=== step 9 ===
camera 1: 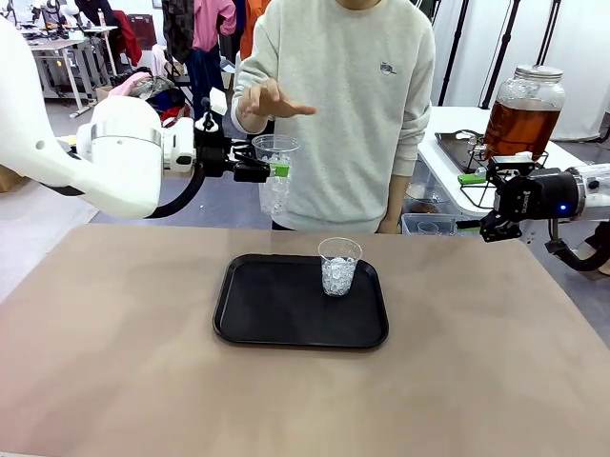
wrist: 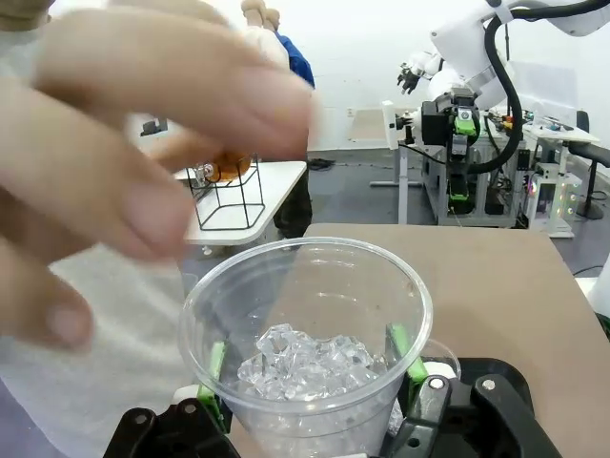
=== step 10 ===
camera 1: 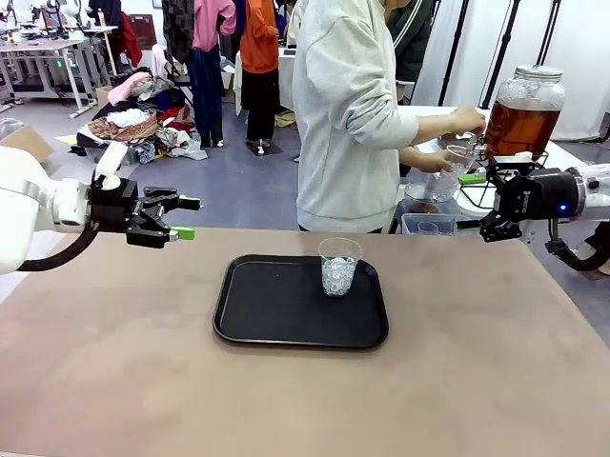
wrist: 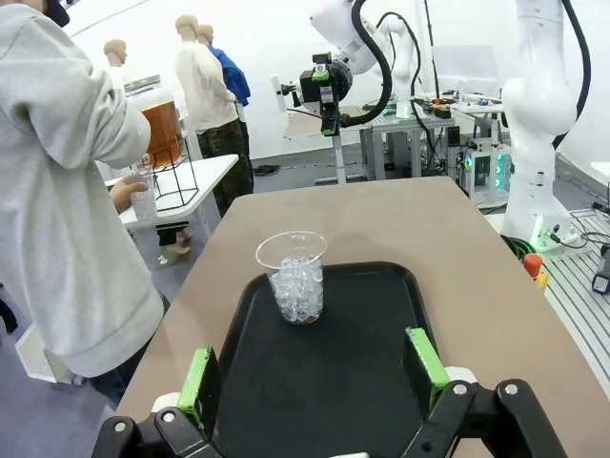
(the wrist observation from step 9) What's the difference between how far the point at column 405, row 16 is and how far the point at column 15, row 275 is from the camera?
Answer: 2.85 meters
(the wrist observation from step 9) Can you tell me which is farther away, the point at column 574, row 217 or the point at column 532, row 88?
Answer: The point at column 574, row 217
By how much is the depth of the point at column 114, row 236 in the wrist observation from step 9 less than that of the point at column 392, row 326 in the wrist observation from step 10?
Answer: 0.37 meters
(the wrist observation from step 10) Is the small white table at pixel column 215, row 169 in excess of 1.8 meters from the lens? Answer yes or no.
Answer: No
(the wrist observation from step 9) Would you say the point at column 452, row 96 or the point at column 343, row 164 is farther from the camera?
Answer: The point at column 343, row 164
